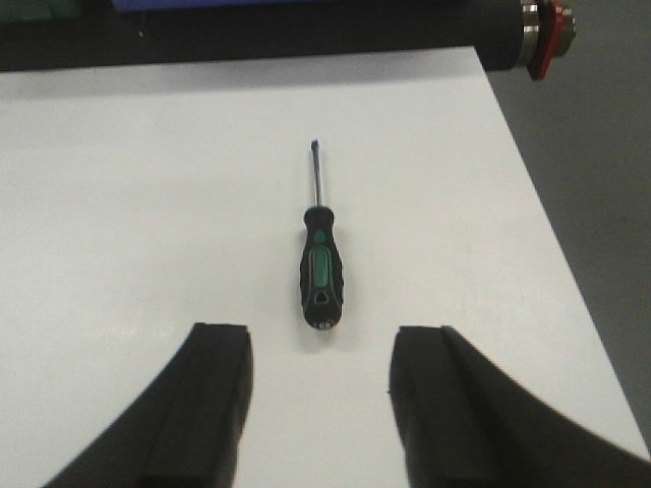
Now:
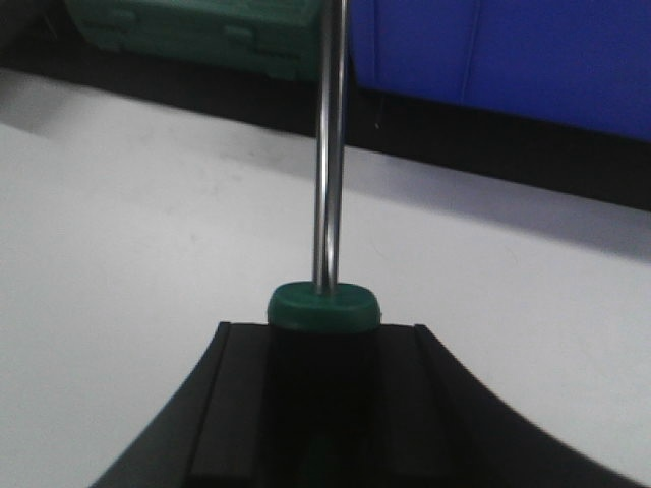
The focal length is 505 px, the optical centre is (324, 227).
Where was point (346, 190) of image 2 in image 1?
[124, 96]
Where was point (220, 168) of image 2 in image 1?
out of view
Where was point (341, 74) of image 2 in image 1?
moved
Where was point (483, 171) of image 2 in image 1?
[251, 54]
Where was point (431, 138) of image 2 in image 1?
[197, 37]
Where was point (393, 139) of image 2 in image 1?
[161, 46]
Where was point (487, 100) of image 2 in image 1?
out of view
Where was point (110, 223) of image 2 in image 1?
out of view
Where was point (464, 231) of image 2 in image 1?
[243, 98]
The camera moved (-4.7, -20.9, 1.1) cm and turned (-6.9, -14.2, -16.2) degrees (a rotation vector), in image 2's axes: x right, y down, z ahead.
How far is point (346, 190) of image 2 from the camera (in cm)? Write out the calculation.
Same point in image 1: (124, 96)
Lens distortion: small
With the camera's turn undone = (124, 96) rotated by (6.9, 14.2, 16.2) degrees = (303, 5)
Shift in y = 5 - 190 = -185 px
Pixels from centre = 5 - 227 = -222 px
Depth = (focal length * move down - pixels from centre * move ahead) / shift = (505 * (-20.9) - (-222) * 1.1) / (-185) = (-10554.5 - (-244.2)) / (-185) = -10310.3 / (-185) = 55.7 cm
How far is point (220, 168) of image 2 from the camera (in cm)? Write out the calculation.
Same point in image 1: out of view, so can't triangulate
Depth by eye ≈ 59.8 cm
